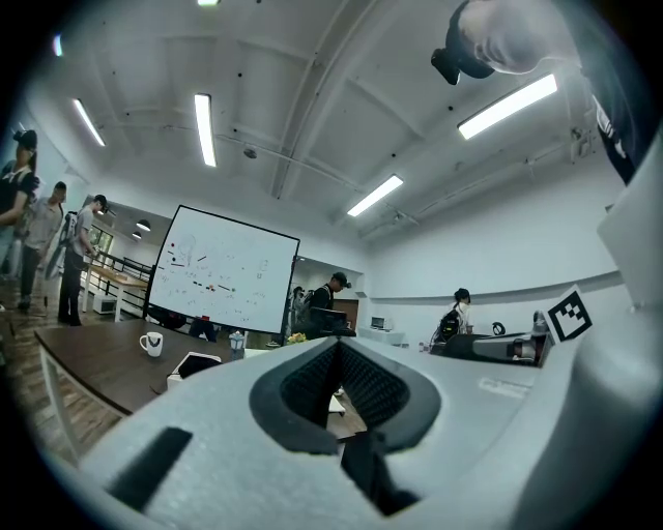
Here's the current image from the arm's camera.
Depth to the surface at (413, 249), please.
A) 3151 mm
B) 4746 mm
A

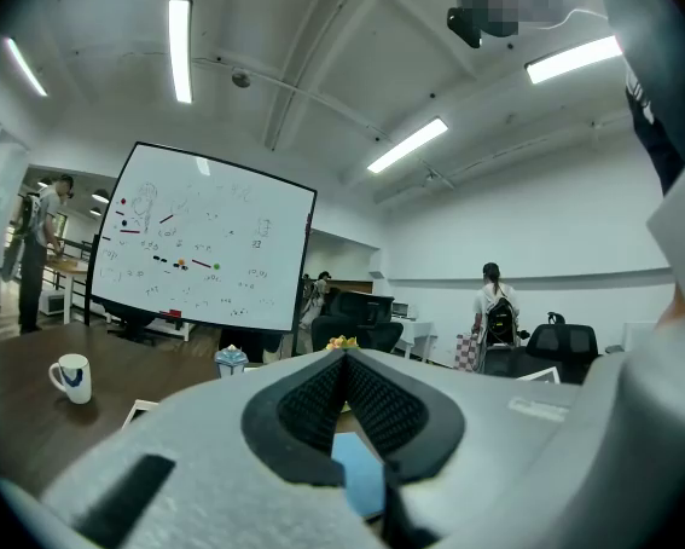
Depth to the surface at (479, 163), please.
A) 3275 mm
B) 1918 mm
B

